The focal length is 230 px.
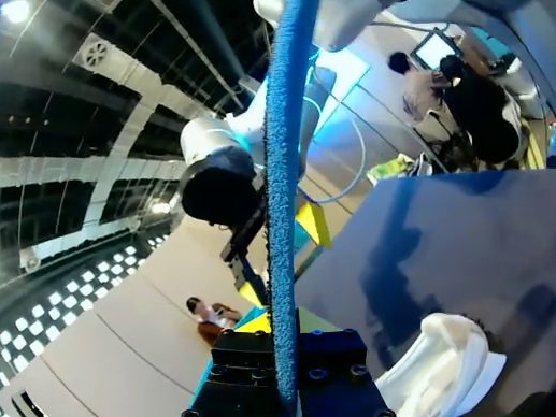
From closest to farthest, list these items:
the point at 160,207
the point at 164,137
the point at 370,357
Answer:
the point at 370,357 < the point at 164,137 < the point at 160,207

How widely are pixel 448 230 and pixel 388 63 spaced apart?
2010 millimetres

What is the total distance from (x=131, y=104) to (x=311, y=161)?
422.9 centimetres

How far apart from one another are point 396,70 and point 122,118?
16.353 feet

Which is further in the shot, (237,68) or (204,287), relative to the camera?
(237,68)

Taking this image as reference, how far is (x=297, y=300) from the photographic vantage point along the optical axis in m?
0.822

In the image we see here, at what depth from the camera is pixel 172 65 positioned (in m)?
3.927

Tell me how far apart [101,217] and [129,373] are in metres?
4.943

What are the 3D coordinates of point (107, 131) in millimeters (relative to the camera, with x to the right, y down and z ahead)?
(-3645, -1683, 3633)

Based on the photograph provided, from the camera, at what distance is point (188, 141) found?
0.376 meters

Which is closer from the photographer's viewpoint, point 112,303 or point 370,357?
point 370,357

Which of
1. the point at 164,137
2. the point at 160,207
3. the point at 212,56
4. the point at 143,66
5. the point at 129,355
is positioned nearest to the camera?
the point at 129,355

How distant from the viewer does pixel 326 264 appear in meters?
0.847

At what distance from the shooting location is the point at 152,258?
2327 millimetres

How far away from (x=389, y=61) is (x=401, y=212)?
1815 millimetres

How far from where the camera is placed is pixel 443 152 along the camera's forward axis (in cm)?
167.4

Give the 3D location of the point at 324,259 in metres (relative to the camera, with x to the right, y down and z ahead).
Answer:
(0.189, 0.209, 0.903)

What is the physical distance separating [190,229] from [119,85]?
3485mm

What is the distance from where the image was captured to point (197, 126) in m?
0.387

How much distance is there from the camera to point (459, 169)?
153.7cm

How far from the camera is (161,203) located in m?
6.789

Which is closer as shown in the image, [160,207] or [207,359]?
[207,359]

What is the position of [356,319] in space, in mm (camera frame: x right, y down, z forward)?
(169, 240, 430)
